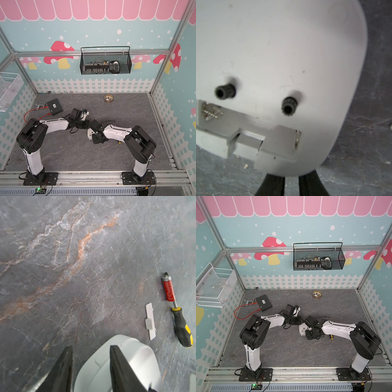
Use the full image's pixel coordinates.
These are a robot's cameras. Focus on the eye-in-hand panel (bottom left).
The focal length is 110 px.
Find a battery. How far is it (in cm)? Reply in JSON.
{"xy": [169, 288], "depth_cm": 20.9}
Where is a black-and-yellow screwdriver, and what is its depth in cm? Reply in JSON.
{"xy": [182, 330], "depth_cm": 22.5}
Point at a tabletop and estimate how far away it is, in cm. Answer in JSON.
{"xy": [16, 306], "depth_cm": 8.5}
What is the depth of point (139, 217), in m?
0.18
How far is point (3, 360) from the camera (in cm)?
8.0
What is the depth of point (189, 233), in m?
0.31
